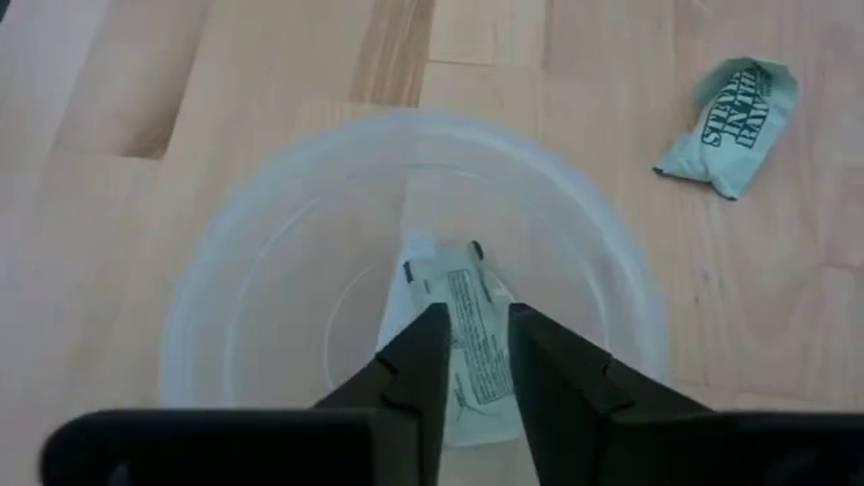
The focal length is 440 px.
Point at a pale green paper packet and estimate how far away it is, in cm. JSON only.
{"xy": [745, 95], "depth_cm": 14.4}
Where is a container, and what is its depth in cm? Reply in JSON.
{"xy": [397, 176], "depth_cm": 15.6}
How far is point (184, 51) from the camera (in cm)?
17.5
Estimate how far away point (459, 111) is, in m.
0.162
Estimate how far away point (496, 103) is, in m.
0.162
